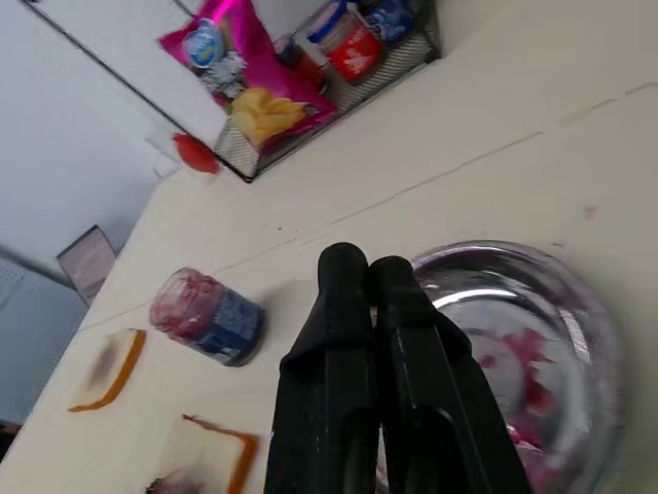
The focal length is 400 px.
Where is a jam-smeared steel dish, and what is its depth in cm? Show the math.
Position in the image: (576, 310)
Endpoints: (483, 240), (611, 471)
Apparent size = sqrt((611 - 483)**2 + (471 - 240)**2) = 264 px
Actual size ~ 11.2 cm
Depth = focal length * actual size / apparent size = 400 * 11.2 / 264 = 17.0 cm
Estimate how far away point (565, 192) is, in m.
0.226
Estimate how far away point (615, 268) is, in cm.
18.5
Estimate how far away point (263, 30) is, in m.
0.481
